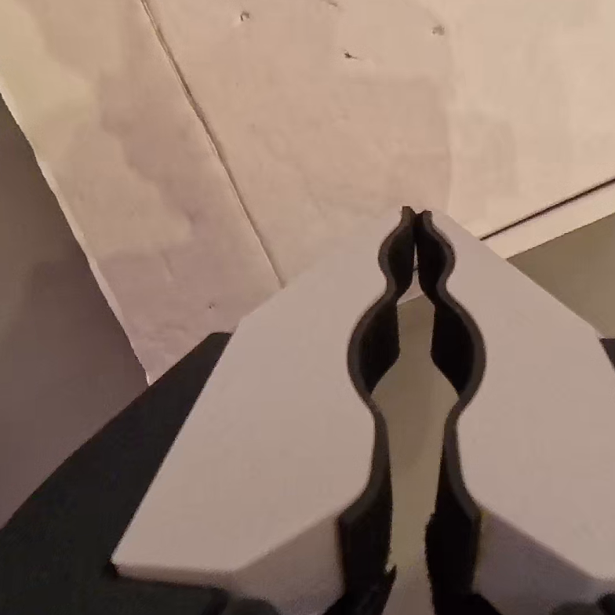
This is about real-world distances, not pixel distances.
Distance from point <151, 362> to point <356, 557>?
The distance separating point <356, 557> and point <151, 362> is roughly 0.117m.

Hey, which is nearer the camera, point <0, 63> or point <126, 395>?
Of point <0, 63> and point <126, 395>, the one in front from the camera's view is point <0, 63>.

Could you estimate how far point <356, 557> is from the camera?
Point <356, 557> appears at a camera distance of 0.074m.

